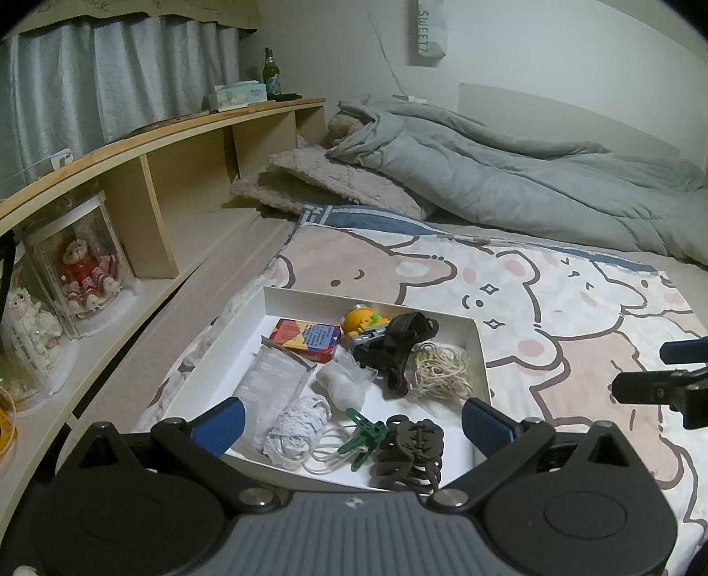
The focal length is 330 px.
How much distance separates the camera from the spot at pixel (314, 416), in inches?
12.4 in.
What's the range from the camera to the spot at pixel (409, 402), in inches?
It's 14.9 in away.
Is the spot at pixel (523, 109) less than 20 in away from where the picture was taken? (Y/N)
N
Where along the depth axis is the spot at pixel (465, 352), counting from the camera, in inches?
I'd say 18.1 in.
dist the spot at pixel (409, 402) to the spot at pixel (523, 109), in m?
It comes to 1.307 m.
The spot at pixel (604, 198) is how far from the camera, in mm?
Its depth is about 734 mm.
